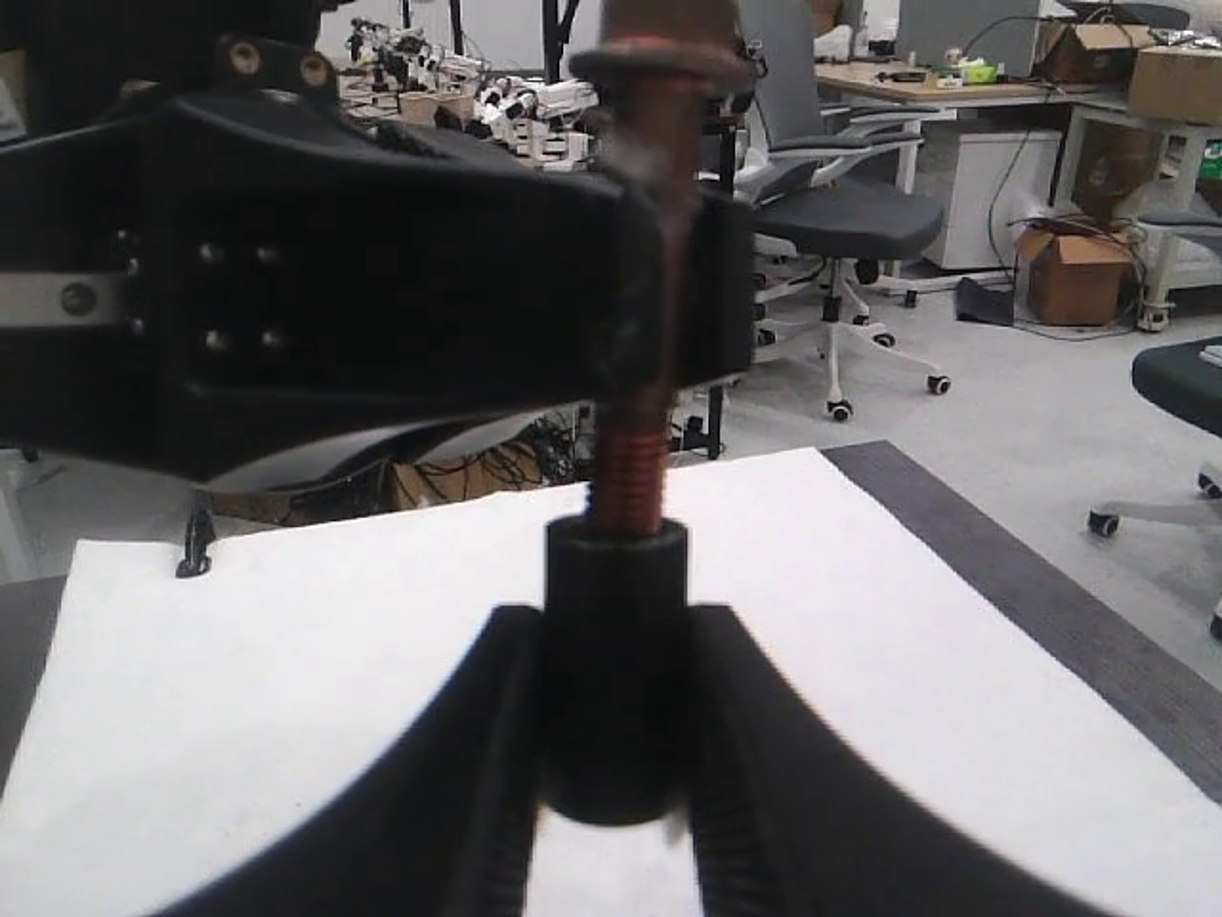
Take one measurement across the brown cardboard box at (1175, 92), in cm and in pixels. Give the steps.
True size ≈ 21.2 cm
Edges: (1175, 48), (1175, 119)
Size in the image = 119 - 48 = 71 px
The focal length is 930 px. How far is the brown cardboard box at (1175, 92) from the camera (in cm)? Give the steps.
Distance = focal length * true size / size in the image = 930 * 21.2 / 71 = 277.7 cm
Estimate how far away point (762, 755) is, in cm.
8.3
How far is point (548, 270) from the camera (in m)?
0.109
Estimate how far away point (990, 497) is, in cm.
211.9
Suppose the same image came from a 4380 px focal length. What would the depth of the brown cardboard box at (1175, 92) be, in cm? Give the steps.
Distance = focal length * true size / size in the image = 4380 * 21.2 / 71 = 1307.8 cm
